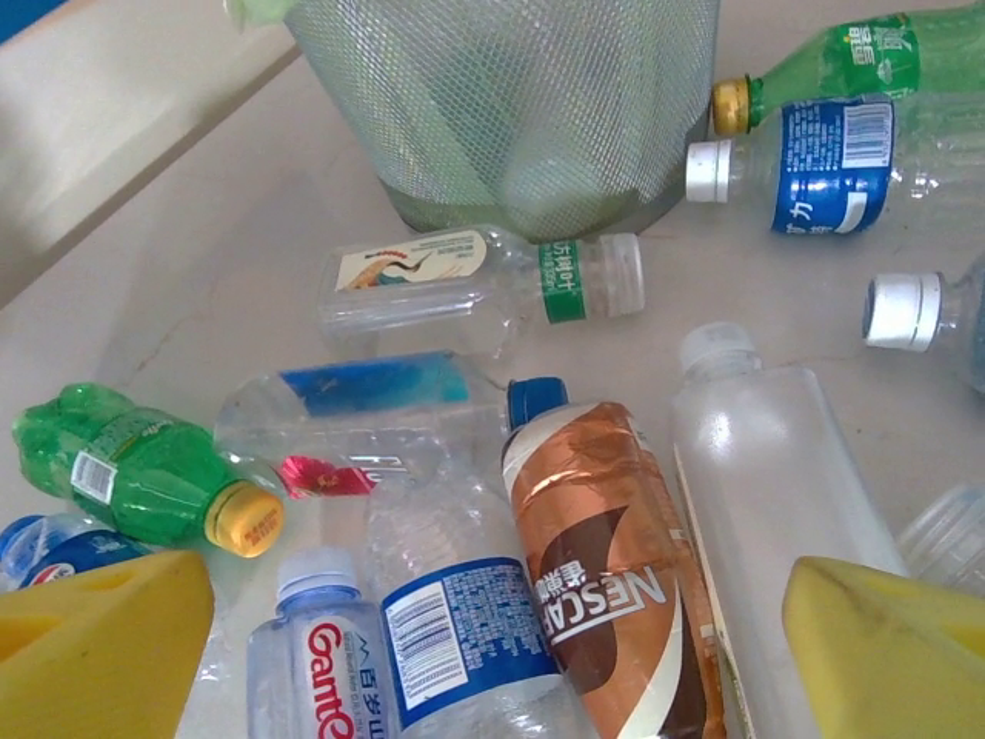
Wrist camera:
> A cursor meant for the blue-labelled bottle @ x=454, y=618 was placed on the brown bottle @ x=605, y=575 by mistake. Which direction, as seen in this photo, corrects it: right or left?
Left.
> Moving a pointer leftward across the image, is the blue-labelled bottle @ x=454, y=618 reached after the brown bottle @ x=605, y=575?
Yes.
